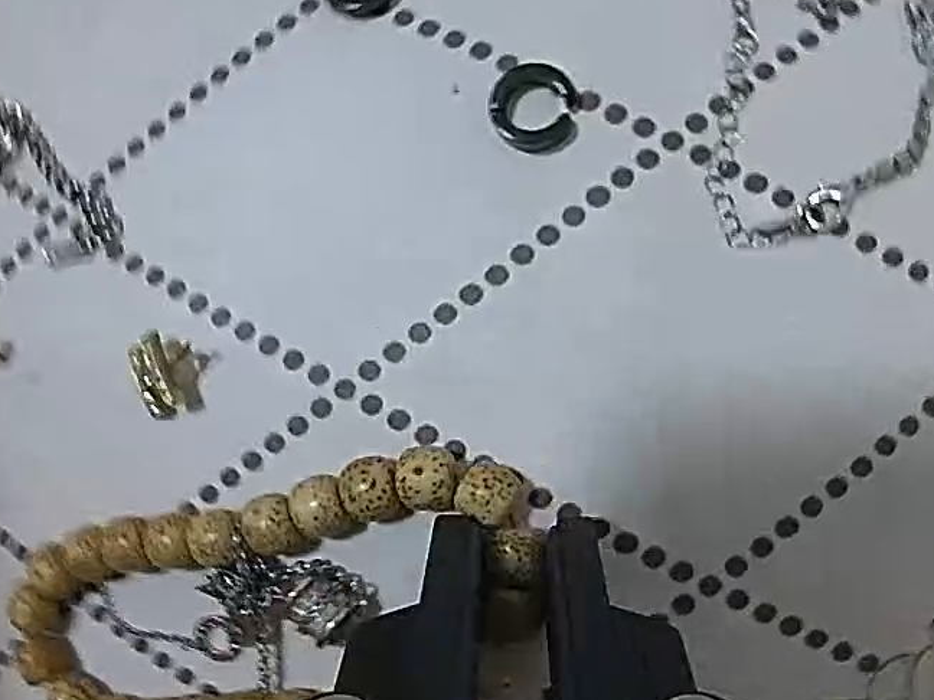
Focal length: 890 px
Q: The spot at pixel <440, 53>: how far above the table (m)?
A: 0.000 m.
